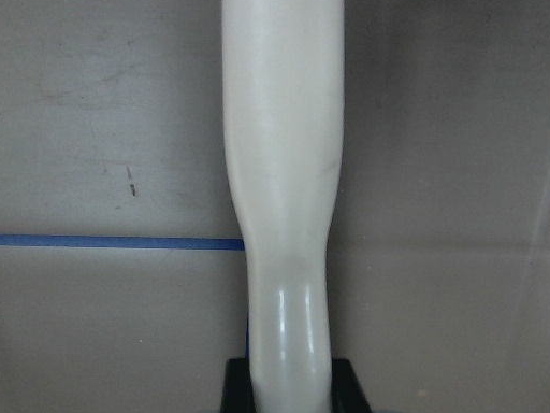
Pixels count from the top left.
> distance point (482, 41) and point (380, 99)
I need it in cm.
Around 8.6 centimeters.
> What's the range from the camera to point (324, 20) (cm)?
Around 15.0 centimeters.
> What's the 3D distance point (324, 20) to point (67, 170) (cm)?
29.5 centimeters or so.
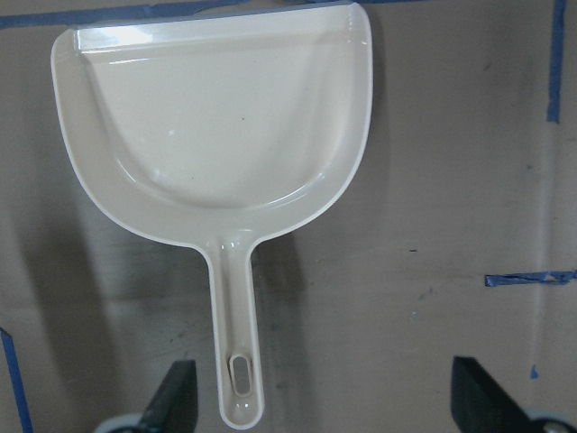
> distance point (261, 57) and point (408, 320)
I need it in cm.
Around 26.2 centimeters.
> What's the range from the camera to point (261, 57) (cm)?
Around 33.2 centimeters.
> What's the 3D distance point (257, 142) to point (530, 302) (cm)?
28.4 centimeters or so.
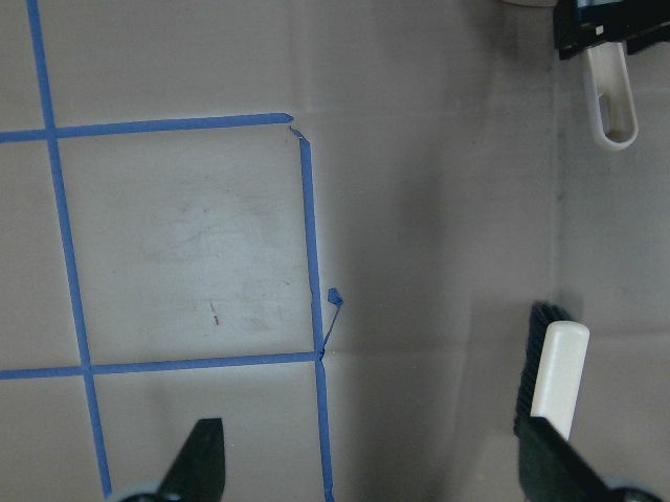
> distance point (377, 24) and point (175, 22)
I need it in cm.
Around 18.6 centimeters.
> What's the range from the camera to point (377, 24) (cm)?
Around 44.8 centimeters.
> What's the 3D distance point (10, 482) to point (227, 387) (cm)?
26.5 centimeters or so.
